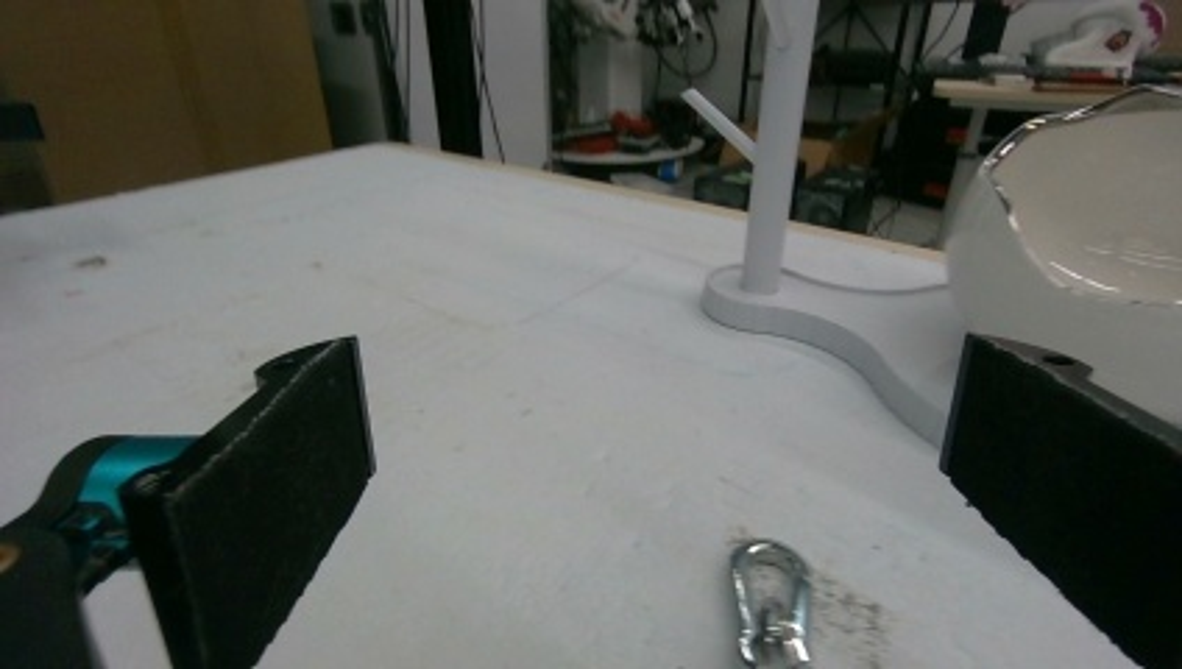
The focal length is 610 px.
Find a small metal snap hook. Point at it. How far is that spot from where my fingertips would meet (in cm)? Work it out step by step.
Where the fingertips would meet: at (638, 369), depth ≈ 11.2 cm
Small metal snap hook: at (773, 597), depth ≈ 17.3 cm
Ahead = object depth - fingertip depth = 17.3 - 11.2 = 6.1 cm
Right of the fingertips ≈ 4.4 cm
Down from the fingertips ≈ 6.9 cm
Straight-line distance = √(ahead² + right² + down²) = √(6.1² + 4.4² + 6.9²) = 10.2 cm
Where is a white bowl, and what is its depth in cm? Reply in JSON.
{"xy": [1088, 227], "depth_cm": 25.5}
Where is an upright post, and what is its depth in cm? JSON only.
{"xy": [779, 143], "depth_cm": 28.8}
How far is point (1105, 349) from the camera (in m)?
0.192
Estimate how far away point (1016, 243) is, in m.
0.203
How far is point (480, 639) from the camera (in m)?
0.164
